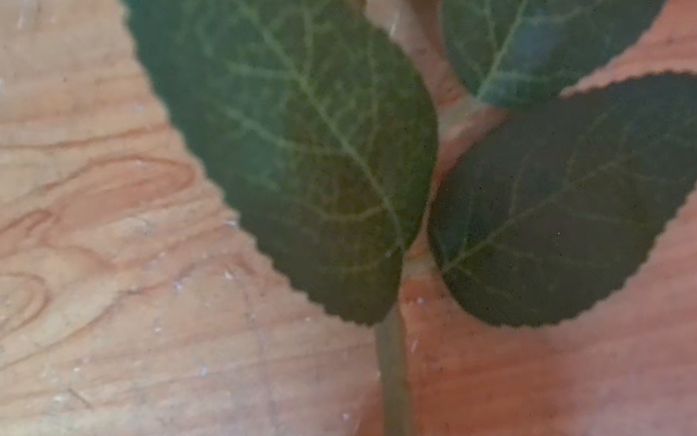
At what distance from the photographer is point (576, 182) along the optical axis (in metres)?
0.084

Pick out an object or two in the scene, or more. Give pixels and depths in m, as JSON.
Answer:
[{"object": "green stem", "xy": [397, 415], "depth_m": 0.095}]

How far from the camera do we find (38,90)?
107 mm

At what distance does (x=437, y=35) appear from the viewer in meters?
0.092

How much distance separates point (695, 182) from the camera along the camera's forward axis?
8.3cm

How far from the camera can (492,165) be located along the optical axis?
0.086 meters

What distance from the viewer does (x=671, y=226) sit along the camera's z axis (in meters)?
0.085

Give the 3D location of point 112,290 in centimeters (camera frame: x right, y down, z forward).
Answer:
(-4.6, 1.4, 10.5)

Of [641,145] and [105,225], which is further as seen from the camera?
[105,225]

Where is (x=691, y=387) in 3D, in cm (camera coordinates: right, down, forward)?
(5.8, 2.7, 8.5)

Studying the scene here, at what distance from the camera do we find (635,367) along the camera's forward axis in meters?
0.087

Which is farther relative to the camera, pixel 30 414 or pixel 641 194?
pixel 30 414

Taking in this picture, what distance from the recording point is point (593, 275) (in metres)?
0.085

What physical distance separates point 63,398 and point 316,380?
0.053 metres

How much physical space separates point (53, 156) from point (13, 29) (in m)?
0.024

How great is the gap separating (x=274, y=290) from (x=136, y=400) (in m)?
0.036

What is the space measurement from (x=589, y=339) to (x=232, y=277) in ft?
0.213
